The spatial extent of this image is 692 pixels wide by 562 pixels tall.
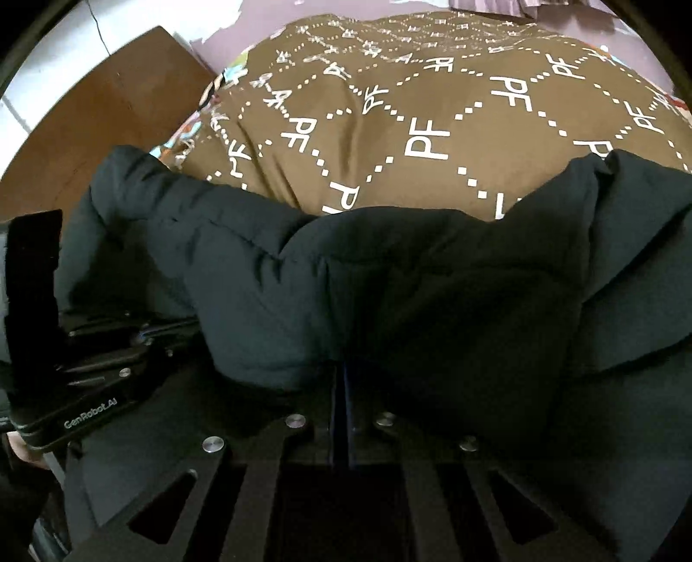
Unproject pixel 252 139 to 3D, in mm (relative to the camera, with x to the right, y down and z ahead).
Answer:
(-69, -125, 170)

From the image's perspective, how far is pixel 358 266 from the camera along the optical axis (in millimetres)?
114

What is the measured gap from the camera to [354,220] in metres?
0.12

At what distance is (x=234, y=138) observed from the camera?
17.1 centimetres

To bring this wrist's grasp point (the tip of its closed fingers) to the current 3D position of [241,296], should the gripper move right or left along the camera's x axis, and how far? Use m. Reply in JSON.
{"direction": "left", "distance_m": 0.051}

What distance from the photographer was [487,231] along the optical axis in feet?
0.34

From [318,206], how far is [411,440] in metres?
0.13

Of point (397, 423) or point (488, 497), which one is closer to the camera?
point (488, 497)

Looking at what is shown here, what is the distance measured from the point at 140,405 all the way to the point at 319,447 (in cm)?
8.8

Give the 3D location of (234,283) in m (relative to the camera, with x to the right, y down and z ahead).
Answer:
(-0.055, -0.009, 0.129)

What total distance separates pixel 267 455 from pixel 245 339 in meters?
0.07

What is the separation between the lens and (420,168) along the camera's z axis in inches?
4.92

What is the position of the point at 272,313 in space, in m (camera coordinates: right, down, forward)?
(-0.032, 0.006, 0.122)

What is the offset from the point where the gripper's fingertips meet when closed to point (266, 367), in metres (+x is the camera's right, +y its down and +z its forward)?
(-0.036, -0.005, -0.011)

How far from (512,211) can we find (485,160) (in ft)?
0.10

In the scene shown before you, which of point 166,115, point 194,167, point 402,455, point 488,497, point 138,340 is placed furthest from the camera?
point 166,115

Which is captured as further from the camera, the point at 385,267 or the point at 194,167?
the point at 194,167

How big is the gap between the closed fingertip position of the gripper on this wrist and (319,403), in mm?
39

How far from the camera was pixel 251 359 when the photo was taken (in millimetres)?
119

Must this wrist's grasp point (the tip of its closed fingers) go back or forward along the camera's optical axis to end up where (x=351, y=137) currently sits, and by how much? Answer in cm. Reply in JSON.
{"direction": "forward", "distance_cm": 2.6}

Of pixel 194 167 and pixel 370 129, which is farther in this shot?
pixel 194 167

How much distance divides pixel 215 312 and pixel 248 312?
22 mm

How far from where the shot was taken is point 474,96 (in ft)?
0.37

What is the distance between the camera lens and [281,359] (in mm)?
117

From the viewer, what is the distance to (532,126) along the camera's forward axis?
0.10 m

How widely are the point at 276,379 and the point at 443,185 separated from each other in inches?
4.96

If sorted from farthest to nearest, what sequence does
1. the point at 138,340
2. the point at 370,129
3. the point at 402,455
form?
1. the point at 370,129
2. the point at 138,340
3. the point at 402,455
